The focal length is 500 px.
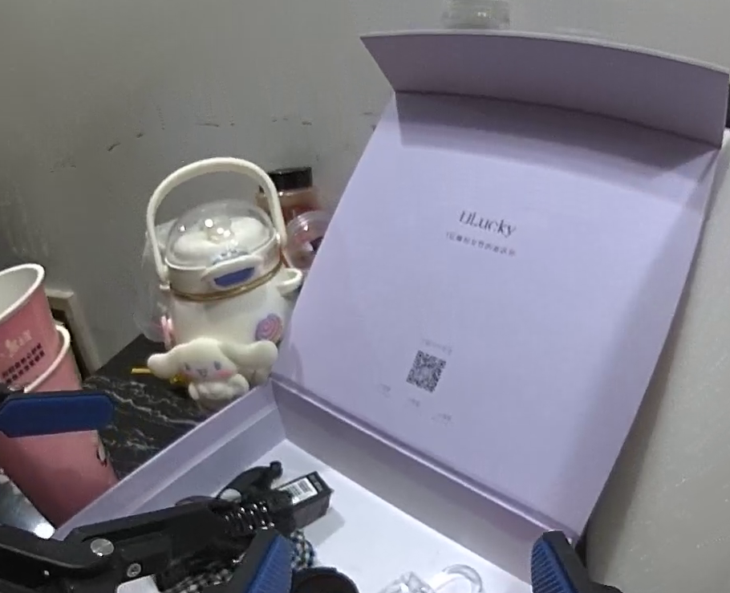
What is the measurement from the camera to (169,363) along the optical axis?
0.318m

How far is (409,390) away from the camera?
0.270m

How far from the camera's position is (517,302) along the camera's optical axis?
0.249 m

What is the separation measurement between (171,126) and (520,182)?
20.09 inches

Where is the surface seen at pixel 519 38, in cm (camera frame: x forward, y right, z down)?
(23.7, 7.8, -14.6)

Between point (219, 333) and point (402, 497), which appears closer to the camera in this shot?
point (402, 497)

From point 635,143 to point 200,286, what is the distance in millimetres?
274

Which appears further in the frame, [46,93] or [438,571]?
[46,93]

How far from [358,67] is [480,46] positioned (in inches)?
9.76

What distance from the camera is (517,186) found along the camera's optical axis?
269 millimetres

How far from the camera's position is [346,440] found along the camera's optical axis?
0.298 meters

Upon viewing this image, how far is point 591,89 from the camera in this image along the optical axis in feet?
0.787

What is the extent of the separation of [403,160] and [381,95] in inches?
7.87

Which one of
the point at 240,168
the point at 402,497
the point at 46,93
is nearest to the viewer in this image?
the point at 402,497

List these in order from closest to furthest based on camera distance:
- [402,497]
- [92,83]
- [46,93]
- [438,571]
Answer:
[438,571] < [402,497] < [92,83] < [46,93]

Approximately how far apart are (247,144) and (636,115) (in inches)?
17.72

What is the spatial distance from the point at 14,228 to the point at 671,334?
1164 millimetres

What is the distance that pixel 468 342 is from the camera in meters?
0.259

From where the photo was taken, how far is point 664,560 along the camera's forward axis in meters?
0.166

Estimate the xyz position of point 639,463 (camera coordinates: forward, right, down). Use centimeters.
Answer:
(20.3, 13.3, 7.6)

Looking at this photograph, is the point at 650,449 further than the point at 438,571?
No

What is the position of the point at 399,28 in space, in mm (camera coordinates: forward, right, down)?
(440, 26, -269)

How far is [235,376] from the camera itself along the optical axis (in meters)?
0.316
